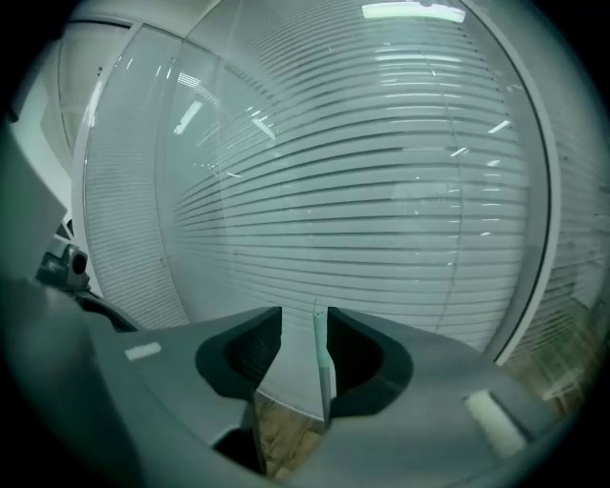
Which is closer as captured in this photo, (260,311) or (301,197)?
(260,311)

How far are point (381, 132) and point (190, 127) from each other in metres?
0.570

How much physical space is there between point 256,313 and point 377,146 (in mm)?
230

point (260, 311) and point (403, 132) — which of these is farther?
point (403, 132)

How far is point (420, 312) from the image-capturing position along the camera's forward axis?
0.183 meters

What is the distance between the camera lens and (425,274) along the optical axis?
0.566ft

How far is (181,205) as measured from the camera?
1.380 feet

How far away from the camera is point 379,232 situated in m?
0.190

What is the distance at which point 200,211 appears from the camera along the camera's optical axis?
0.365 meters

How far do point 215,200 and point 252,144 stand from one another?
0.169 m

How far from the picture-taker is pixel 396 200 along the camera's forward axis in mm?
172

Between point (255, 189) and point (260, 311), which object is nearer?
point (260, 311)

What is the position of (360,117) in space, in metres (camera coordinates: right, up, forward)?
(0.078, 0.171, 0.162)

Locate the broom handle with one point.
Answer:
[320, 367]

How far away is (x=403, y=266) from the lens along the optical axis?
18.4 centimetres

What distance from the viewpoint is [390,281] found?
196mm

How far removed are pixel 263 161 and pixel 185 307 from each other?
88.8cm

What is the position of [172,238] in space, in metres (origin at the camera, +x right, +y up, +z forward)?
(-0.612, -0.003, 0.524)
